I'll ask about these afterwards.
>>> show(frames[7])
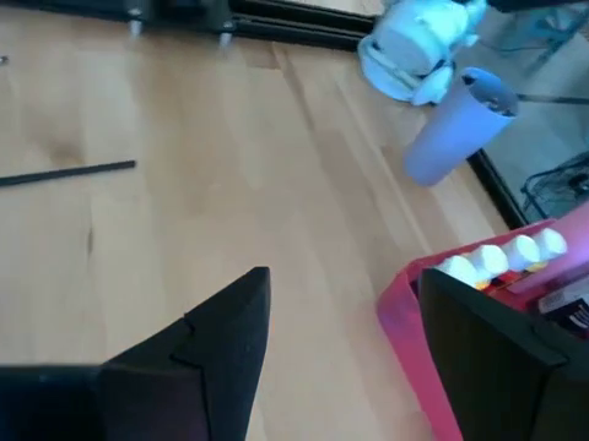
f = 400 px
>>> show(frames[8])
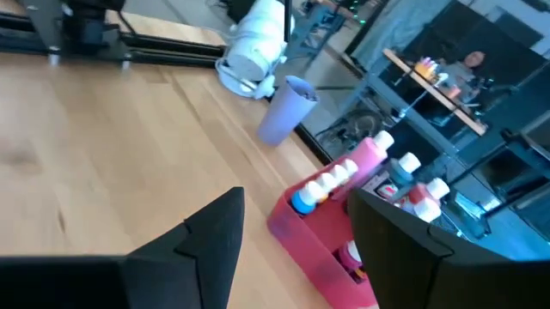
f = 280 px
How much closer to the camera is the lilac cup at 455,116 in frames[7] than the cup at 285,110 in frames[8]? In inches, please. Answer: 3.8 in
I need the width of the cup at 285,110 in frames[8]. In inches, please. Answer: about 2.7 in
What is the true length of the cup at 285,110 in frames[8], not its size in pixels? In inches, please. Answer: about 5.7 in
